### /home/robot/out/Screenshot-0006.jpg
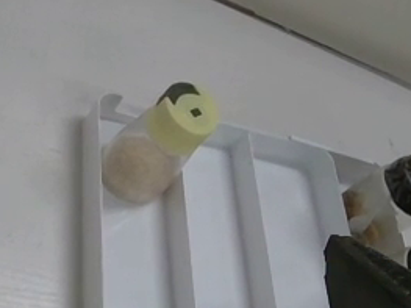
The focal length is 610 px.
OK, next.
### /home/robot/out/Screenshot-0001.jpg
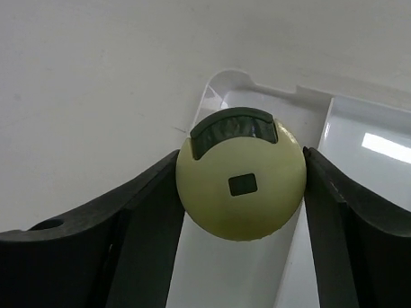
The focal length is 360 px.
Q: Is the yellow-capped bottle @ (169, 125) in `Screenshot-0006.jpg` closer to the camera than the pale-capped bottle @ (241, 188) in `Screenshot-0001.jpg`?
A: no
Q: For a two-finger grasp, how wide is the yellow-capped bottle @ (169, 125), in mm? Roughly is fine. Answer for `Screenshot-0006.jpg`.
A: around 51mm
